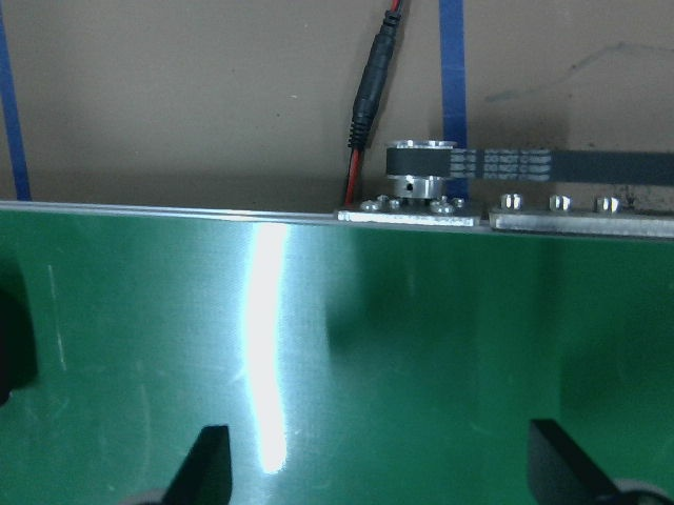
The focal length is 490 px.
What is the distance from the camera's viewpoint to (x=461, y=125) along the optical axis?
0.214 metres

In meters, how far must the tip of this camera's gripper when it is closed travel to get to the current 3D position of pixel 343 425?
0.022

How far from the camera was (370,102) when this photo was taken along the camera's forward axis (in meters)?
0.214

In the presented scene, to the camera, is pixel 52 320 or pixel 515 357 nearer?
pixel 515 357

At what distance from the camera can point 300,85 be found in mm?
228

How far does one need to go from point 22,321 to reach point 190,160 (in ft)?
0.346

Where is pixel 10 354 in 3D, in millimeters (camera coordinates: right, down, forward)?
(-148, 46, 214)

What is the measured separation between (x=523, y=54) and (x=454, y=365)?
13.3cm

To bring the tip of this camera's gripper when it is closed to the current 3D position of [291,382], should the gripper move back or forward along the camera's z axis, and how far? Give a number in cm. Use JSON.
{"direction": "forward", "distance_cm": 2.2}

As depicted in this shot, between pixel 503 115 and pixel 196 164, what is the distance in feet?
0.493

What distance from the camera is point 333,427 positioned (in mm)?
180

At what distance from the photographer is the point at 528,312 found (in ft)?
0.506

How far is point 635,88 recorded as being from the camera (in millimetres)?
195

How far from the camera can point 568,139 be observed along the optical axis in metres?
0.204

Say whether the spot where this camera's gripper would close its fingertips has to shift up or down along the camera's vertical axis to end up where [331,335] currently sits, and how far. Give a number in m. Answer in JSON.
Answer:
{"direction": "up", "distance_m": 0.029}

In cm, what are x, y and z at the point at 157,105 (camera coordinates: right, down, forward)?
(-9.5, -7.4, 24.9)

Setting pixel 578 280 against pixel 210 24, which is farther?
pixel 210 24

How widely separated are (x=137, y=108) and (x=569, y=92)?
0.207 metres

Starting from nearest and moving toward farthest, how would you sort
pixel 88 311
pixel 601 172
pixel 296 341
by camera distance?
pixel 601 172 → pixel 296 341 → pixel 88 311

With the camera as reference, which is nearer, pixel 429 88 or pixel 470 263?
pixel 470 263

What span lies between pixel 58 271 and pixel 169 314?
0.175ft

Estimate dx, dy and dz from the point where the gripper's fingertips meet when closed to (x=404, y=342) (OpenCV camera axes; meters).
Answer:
(0.010, -0.028, 0.008)

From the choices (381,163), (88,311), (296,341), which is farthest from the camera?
(381,163)

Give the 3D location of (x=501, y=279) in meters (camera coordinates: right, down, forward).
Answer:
(0.050, 0.009, 0.154)

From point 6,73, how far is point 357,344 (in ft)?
0.824

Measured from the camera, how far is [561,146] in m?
0.206

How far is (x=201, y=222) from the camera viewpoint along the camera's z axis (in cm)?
17.8
